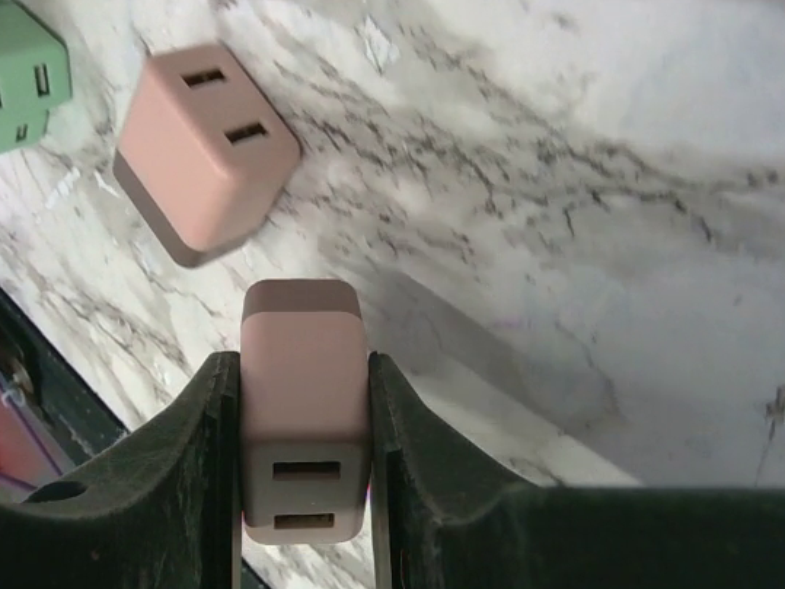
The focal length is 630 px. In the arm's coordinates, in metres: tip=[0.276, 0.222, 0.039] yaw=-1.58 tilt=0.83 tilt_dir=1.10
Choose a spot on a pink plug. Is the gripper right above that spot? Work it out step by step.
Pink plug: pixel (302, 398)
Spot straight below the gripper: (385, 319)
Gap right in the picture ≈ 0.017 m (measured parallel to the ground, though from here the point appears left of the landing spot)
Gap up in the picture ≈ 0.012 m (measured parallel to the ground, though from here the point appears below the landing spot)
Picture right, in the arm's axes = (cos(yaw), sin(yaw)) = (cos(-1.58), sin(-1.58)) = (-0.009, -1.000)
Picture up, in the arm's axes = (-sin(yaw), cos(yaw)) = (1.000, -0.009)
Move = gap right × picture right + gap up × picture up = 0.017 × (-0.009, -1.000) + 0.012 × (1.000, -0.009) = (0.012, -0.017) m
Target = tip + move = (0.276, 0.222) + (0.012, -0.017) = (0.288, 0.205) m
Length of the move = √(0.012² + (-0.017)²) = 0.021 m
Lined up (within 0.02 m)? 0.021 ≥ 0.02, so no
